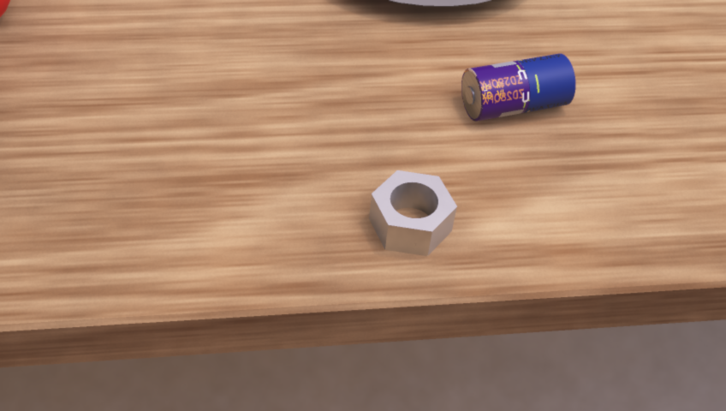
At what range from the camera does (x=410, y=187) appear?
0.395 m

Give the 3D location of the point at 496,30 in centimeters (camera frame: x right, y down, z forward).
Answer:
(7.4, -9.6, 49.5)

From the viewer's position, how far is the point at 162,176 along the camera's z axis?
408mm

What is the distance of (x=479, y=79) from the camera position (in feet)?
1.403

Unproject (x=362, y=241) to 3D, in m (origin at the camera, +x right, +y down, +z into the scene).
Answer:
(0.000, 0.016, 0.391)

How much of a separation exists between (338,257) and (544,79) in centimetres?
13.8

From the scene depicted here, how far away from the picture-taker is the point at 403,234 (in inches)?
14.90

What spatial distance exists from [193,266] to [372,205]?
8.1 cm

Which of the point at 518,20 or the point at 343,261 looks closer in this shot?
the point at 343,261

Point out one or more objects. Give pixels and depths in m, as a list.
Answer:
- nut (414, 197): 0.400 m

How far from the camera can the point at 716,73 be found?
0.483 metres

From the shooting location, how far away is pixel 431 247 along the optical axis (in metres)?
0.386

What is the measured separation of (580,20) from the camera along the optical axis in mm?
506

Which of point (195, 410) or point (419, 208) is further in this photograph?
point (195, 410)

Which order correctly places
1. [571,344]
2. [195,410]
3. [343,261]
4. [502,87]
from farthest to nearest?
[571,344]
[195,410]
[502,87]
[343,261]

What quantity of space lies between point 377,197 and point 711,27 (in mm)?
248

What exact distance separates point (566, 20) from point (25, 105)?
292 millimetres

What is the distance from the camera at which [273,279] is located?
37.4 cm
